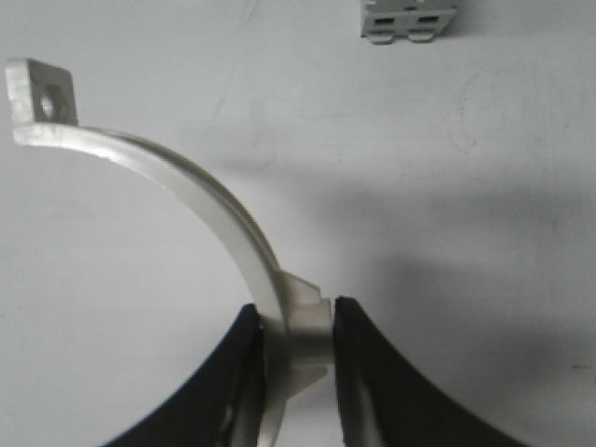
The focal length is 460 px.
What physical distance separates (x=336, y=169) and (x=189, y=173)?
0.380 ft

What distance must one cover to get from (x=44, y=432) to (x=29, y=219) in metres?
0.10

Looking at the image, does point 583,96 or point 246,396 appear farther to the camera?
point 583,96

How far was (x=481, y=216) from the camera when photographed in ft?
0.68

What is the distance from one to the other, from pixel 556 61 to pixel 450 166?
65 millimetres

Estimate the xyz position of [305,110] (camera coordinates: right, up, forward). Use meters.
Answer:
(0.005, 0.048, 0.216)

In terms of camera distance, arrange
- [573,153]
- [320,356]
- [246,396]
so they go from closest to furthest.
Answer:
1. [246,396]
2. [320,356]
3. [573,153]

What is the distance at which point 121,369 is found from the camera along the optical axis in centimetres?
21.9

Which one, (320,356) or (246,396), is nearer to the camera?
(246,396)

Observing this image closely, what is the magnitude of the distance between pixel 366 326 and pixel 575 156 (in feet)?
0.53

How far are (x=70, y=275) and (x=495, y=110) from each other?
0.699 ft

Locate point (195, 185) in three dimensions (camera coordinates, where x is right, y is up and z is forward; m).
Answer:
(-0.023, 0.006, 0.104)

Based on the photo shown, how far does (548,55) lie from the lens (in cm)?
20.7

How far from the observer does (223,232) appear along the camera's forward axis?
103 mm

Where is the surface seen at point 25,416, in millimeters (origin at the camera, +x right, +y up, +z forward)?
(-130, -98, 223)

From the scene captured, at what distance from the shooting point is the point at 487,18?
0.21m

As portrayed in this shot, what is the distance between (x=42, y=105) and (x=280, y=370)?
9.0 centimetres

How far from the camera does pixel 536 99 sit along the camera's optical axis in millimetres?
207

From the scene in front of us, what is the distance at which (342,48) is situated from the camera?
0.21m

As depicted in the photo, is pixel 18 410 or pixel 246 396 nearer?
pixel 246 396

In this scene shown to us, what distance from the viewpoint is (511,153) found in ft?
0.68

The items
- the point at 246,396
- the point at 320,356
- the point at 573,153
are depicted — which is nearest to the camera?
the point at 246,396

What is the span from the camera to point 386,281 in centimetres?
21.1
